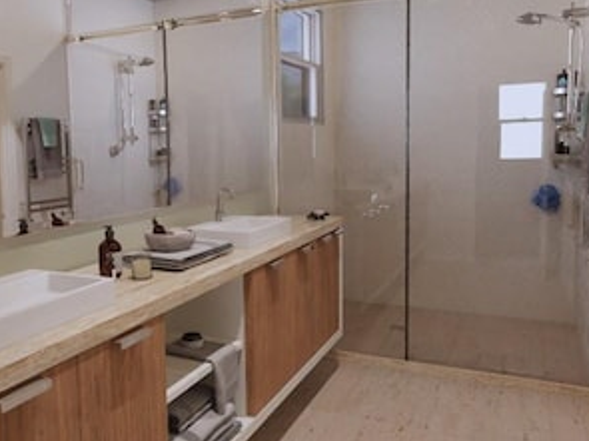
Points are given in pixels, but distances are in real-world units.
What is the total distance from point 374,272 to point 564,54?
1838 mm

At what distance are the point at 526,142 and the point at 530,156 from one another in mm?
92

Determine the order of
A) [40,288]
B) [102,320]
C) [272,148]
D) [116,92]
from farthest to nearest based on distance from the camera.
1. [272,148]
2. [116,92]
3. [40,288]
4. [102,320]

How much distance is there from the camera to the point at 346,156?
414 centimetres

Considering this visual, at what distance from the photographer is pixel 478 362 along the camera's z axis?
3.71 metres

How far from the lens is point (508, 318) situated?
426 cm

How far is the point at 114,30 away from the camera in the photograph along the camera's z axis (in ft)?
7.54

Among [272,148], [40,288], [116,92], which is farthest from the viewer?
[272,148]

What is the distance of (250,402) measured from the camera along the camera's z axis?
2.37 metres

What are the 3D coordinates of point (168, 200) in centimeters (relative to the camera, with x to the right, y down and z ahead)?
(-62, -10, 279)

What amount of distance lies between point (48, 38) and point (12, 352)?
1.20m

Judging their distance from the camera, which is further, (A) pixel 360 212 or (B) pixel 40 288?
(A) pixel 360 212

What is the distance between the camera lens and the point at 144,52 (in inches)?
99.4

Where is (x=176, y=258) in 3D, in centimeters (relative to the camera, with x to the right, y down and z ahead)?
(-43, 14, 210)

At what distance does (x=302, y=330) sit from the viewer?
2.90 meters

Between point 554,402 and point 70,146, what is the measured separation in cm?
275

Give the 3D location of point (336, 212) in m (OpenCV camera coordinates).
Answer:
(0.27, -0.06, 4.08)

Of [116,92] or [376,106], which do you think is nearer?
[116,92]

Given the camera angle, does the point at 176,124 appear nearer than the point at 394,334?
Yes

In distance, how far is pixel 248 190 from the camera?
11.4 ft

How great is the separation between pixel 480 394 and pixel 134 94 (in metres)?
2.42

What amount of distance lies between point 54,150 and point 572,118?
2805 millimetres

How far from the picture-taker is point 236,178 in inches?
132
